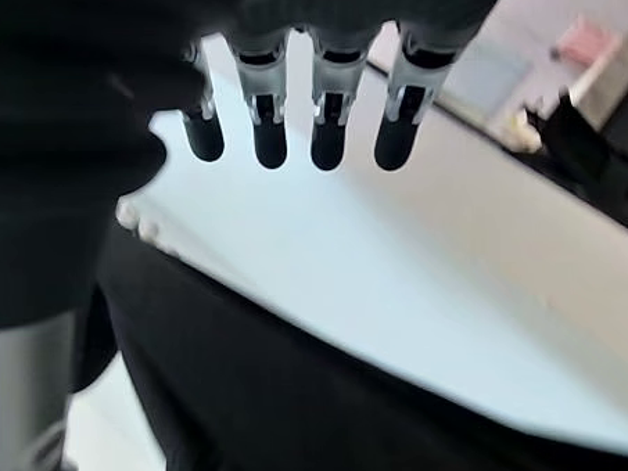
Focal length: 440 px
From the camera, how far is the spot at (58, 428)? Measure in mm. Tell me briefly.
Relative to the camera, the spot at (58, 428) sits at a depth of 110 mm.

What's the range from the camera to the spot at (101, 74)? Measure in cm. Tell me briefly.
Along the camera's viewing axis, the spot at (101, 74) is 6 cm out.

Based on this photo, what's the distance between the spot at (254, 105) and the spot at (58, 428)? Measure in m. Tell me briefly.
The estimated distance from the spot at (58, 428) to the spot at (254, 105) is 0.13 m.

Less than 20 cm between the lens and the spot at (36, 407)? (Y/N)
Y.

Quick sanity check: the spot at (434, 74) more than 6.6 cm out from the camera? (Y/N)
Y.

